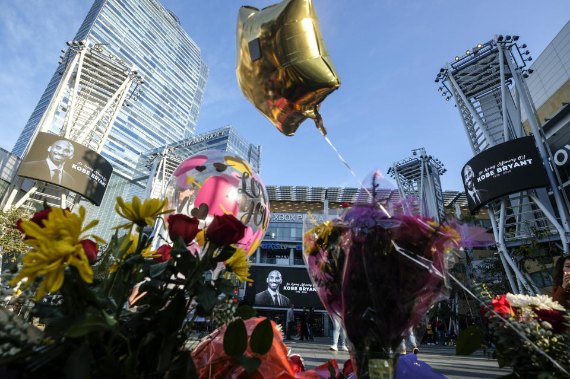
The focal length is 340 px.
**Question:** distance camera the cellophane flower wrapping at pixel 325,262
Answer in m. Roughly is fine. Answer in a sentence.
**Answer:** From the lens, the cellophane flower wrapping at pixel 325,262 is about 0.82m away.

